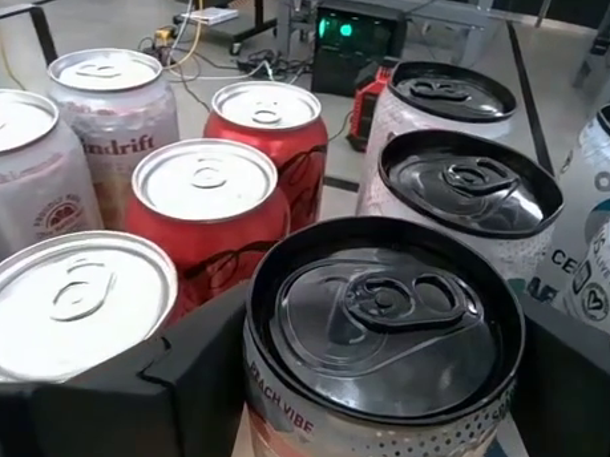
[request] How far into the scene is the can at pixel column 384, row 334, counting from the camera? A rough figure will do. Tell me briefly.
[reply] Maybe 8 centimetres.
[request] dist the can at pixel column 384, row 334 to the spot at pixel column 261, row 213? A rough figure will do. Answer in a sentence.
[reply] It's about 9 centimetres.
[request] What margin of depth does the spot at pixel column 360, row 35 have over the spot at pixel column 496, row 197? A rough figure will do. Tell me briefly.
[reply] 231 centimetres farther.
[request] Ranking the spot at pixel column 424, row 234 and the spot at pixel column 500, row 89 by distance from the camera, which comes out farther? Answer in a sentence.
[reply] That would be the spot at pixel column 500, row 89.
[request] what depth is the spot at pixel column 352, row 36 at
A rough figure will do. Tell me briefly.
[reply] About 245 centimetres.
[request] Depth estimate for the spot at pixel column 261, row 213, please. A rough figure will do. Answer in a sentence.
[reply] Its depth is about 16 centimetres.
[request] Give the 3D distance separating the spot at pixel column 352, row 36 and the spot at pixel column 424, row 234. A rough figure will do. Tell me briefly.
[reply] Around 261 centimetres.
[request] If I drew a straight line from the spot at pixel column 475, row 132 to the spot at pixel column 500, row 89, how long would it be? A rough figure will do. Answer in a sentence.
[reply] It's about 4 centimetres.
